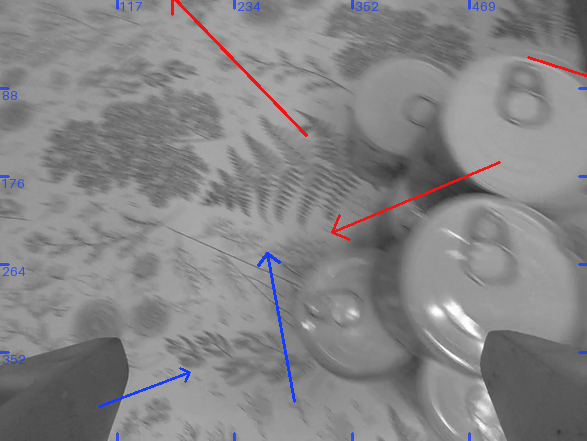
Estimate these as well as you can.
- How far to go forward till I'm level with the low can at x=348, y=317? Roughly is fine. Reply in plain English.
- 90 millimetres.
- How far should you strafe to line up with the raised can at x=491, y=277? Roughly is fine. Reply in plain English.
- Probably 78 millimetres right.
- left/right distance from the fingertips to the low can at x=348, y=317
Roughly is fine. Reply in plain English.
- My estimate is 28 millimetres right.
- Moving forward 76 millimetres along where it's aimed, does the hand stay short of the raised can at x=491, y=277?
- No
